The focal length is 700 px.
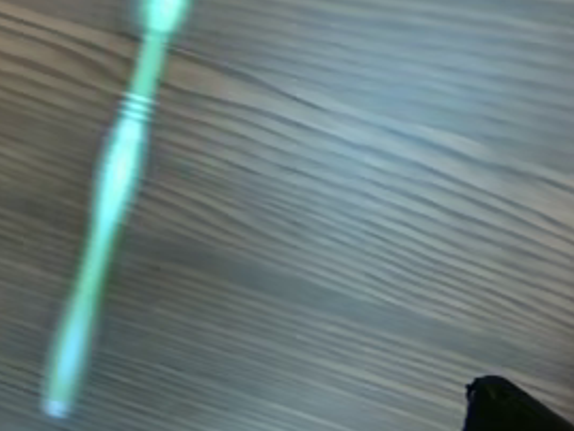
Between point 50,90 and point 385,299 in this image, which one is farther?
point 385,299

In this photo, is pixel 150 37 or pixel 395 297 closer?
pixel 150 37

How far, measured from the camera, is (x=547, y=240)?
286 mm

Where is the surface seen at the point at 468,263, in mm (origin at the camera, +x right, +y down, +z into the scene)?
(71, 18, 284)

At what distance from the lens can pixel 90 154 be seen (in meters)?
0.265

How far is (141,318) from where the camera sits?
10.80 inches

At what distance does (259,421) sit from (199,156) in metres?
0.108

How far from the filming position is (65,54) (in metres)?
0.260

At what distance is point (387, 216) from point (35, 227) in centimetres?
13.9

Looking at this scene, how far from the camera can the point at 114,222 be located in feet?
0.869

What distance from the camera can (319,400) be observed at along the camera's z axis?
0.284 metres

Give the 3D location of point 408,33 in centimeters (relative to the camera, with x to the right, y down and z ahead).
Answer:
(4.7, -7.2, 27.2)

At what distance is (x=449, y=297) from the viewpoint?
285 mm

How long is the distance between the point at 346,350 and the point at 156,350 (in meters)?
0.075

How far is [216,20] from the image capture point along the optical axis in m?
0.264

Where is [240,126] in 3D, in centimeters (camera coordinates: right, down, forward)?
(-1.9, -3.5, 27.0)

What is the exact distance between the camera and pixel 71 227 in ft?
0.878

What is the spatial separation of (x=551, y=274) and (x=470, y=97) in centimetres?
7.8

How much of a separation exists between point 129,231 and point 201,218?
29mm

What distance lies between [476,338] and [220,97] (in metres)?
0.140
